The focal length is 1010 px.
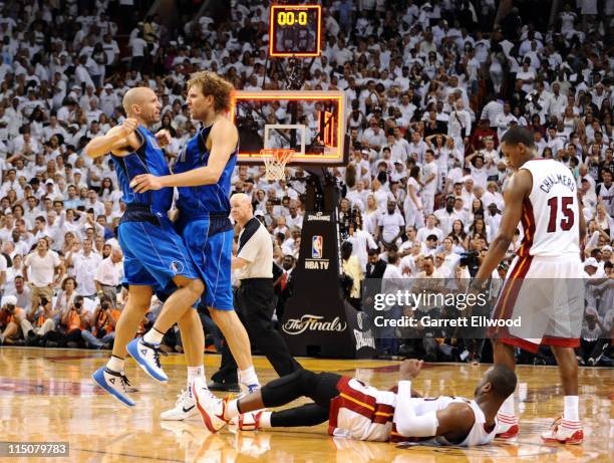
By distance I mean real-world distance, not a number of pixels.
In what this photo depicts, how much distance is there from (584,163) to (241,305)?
10219 millimetres

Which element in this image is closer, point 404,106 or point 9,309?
point 9,309

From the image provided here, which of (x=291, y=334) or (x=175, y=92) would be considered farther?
(x=175, y=92)

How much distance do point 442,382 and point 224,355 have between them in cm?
231

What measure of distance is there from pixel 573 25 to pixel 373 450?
60.7 feet

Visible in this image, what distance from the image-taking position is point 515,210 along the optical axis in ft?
22.2

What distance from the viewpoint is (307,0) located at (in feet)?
75.8

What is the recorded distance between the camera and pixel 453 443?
6359 millimetres

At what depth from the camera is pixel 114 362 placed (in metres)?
7.18

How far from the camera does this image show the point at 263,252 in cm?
912

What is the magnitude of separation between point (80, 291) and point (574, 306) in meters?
10.8

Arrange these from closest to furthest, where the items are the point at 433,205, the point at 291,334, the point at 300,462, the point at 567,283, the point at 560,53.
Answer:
1. the point at 300,462
2. the point at 567,283
3. the point at 291,334
4. the point at 433,205
5. the point at 560,53

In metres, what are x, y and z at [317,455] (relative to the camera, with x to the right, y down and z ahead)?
(0.06, 1.32, 5.94)

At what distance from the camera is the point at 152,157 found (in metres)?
7.32

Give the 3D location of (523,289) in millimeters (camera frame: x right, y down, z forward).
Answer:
(1466, 395, 6844)

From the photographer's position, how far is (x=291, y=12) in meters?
13.5

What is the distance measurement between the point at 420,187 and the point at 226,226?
1040 centimetres

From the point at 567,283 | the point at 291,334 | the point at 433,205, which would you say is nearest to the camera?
the point at 567,283

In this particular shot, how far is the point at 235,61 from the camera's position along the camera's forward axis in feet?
74.9

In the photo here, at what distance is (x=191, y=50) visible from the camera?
944 inches

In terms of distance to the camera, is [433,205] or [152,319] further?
[433,205]

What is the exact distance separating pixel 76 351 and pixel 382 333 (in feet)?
13.9

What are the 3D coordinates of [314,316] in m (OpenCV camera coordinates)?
(0.10, 1.12, 13.24)
